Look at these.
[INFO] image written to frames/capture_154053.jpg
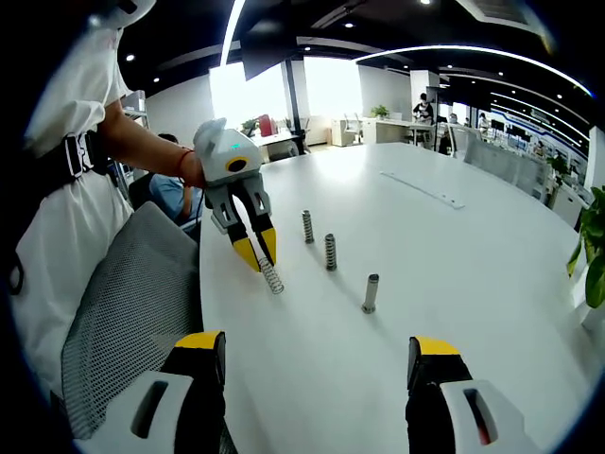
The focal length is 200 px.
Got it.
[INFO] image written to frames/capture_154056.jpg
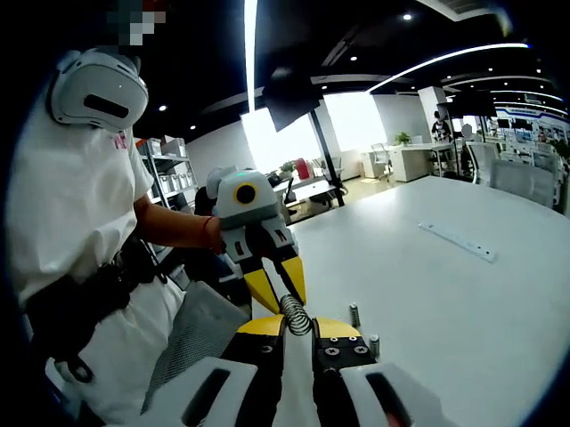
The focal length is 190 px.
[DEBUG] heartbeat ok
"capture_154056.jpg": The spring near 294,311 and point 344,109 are 5.24 m apart.
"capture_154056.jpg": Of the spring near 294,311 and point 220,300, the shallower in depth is the spring near 294,311.
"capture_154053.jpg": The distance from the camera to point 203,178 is 0.24 m.
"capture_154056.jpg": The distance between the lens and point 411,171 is 3.34 m.
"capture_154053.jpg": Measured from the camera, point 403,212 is 0.41 m away.
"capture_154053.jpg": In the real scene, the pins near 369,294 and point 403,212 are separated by 0.27 m, point to point.
